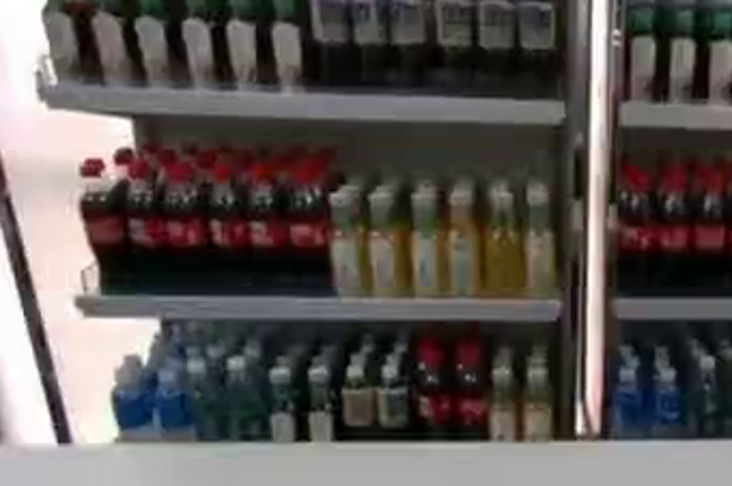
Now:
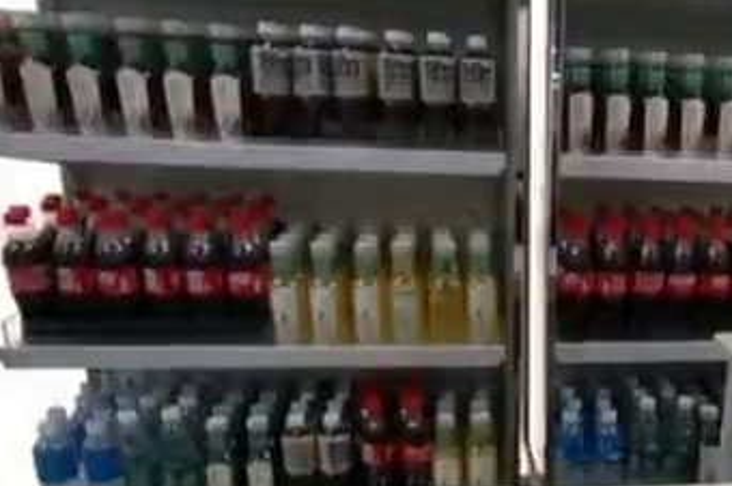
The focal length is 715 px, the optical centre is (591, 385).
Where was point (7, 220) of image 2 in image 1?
[83, 173]
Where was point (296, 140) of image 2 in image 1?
[355, 90]
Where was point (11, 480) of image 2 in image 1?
[91, 423]
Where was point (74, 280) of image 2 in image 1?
[145, 231]
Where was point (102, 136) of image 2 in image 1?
[169, 88]
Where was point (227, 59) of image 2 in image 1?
[287, 7]
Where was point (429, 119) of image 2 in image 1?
[488, 66]
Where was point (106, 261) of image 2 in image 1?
[175, 212]
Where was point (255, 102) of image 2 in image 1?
[315, 50]
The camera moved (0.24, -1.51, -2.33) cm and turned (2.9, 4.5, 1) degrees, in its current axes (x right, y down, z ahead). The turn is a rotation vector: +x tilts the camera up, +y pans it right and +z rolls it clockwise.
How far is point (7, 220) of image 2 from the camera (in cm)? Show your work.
In image 1: (83, 173)
Lens distortion: too large to triangulate
Estimated depth ≈ 121.6 cm
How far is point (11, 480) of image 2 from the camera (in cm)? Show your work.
In image 1: (91, 423)
Lens distortion: too large to triangulate
Estimated depth ≈ 192.8 cm
